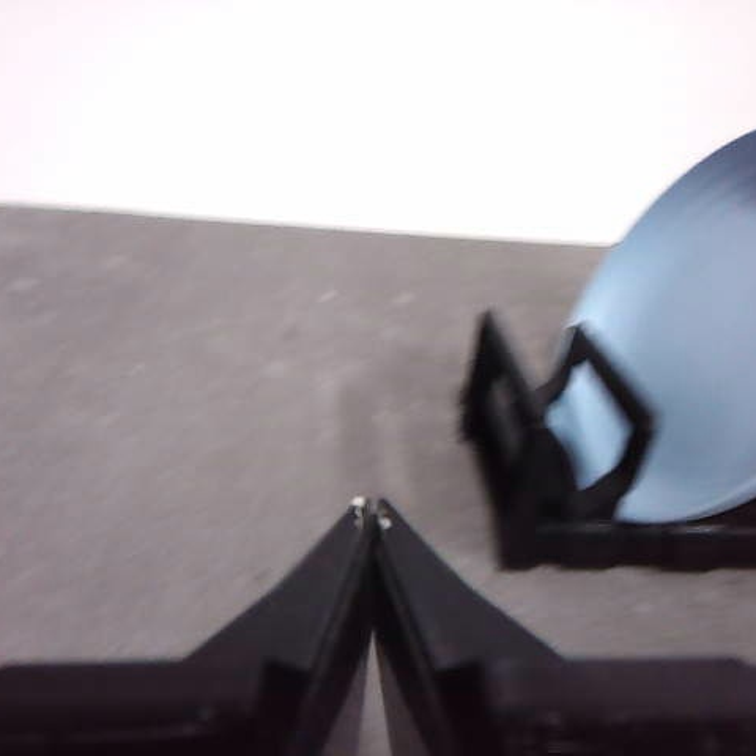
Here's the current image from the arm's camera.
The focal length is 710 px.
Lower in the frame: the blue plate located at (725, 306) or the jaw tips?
The jaw tips are lower in the frame.
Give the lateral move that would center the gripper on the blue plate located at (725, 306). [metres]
0.179 metres to the right.
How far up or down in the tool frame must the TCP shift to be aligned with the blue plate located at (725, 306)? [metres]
Move 0.021 metres down.
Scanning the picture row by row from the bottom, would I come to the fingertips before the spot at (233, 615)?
No.
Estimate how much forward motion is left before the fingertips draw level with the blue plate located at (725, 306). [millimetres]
Something like 237 millimetres.
